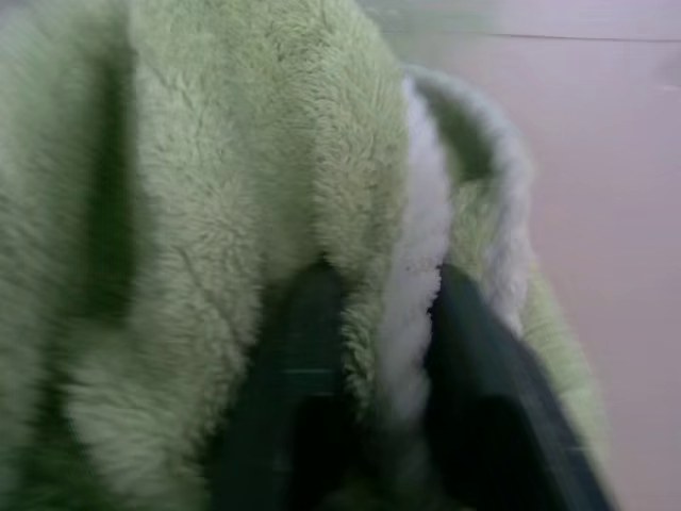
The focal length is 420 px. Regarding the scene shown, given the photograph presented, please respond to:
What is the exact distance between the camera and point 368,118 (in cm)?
8.4

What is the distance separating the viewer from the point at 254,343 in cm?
6.8

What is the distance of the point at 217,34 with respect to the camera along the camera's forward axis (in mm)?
86

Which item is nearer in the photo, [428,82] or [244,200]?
[244,200]

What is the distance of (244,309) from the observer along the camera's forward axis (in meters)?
0.069

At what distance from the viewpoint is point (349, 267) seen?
0.077 metres

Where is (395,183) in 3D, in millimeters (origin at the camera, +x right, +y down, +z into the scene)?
(10, -14, 81)

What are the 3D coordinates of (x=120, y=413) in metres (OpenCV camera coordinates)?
(-0.032, 0.023, 0.060)

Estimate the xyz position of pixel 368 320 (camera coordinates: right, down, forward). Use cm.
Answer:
(0.5, 1.0, 6.8)

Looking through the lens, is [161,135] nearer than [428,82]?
Yes

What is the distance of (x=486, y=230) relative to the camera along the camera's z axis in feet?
0.267

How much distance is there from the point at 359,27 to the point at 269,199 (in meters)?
0.044

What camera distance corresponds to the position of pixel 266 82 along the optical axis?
8.7 cm

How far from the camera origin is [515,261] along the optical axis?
0.258 ft

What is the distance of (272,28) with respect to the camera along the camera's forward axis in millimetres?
89

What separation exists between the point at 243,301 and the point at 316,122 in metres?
0.039

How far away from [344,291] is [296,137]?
1.33 inches

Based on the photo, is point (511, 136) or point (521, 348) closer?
point (521, 348)

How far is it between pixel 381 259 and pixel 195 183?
1.38 inches

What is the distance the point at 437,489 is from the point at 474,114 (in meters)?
0.076

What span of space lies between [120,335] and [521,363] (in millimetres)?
62
